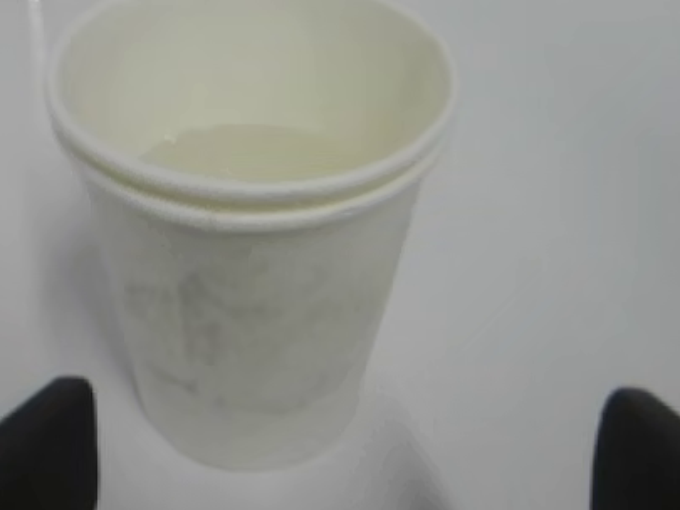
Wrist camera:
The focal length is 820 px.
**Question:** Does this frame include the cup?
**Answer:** Yes

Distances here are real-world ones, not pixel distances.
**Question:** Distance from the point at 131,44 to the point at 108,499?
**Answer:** 9.0 cm

